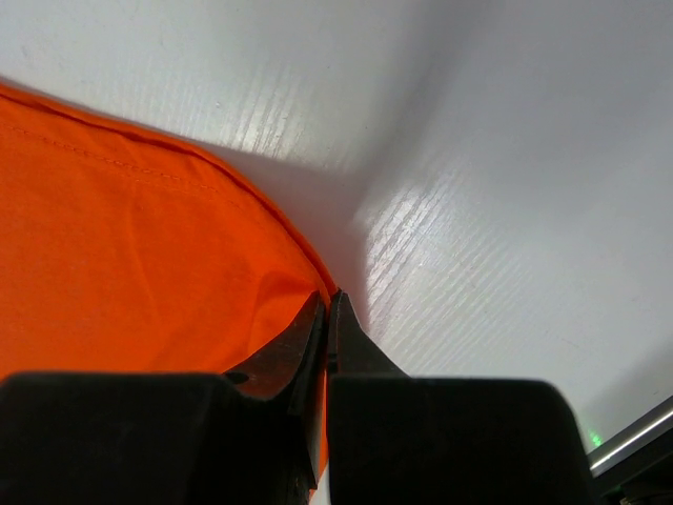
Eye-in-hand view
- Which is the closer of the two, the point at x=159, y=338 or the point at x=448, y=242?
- The point at x=448, y=242
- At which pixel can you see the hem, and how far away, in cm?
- x=128, y=134, 15.5 centimeters
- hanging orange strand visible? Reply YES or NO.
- NO
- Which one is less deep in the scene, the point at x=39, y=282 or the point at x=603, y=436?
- The point at x=39, y=282
